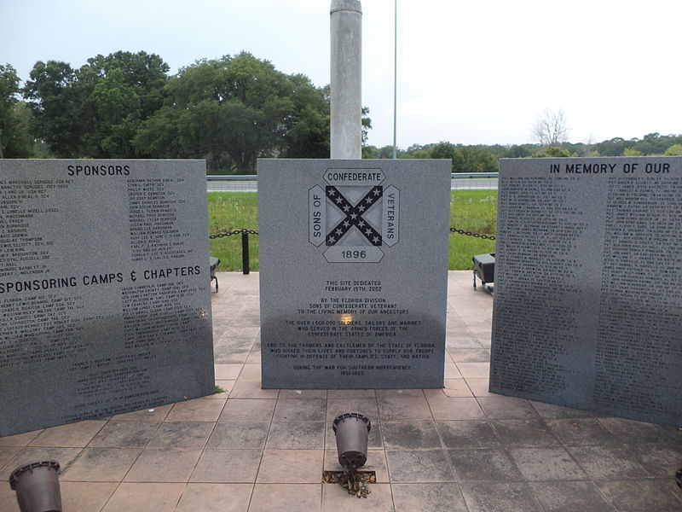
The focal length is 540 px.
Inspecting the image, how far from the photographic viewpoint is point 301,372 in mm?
5461

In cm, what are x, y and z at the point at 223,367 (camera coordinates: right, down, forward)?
(-134, 127, 614)

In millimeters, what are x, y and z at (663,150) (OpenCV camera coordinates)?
(27910, -9107, 46469)

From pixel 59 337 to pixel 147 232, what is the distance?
1.15 metres

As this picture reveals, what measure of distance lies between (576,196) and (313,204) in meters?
2.35

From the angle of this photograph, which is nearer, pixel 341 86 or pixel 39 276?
pixel 39 276

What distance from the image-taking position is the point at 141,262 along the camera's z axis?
4.82 meters

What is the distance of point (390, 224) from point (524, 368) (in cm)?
189

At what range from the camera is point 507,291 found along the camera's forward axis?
511cm

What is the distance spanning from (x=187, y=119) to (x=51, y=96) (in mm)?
17159

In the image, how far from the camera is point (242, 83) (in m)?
47.8

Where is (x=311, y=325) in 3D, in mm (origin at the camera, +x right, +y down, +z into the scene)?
(-293, 693, 5355)

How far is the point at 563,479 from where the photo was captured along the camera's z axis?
3.88 metres

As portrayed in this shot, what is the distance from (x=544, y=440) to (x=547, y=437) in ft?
0.23

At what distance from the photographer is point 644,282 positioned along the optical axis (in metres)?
4.54

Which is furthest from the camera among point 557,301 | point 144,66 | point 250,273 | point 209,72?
point 144,66

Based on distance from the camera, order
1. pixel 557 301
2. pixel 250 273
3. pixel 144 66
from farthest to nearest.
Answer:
pixel 144 66
pixel 250 273
pixel 557 301

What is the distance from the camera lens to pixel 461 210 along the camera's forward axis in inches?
819

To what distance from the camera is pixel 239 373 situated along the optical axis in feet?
19.5

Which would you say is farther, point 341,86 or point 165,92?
point 165,92

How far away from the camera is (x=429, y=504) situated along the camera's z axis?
3.59 metres

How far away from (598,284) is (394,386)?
85.6 inches
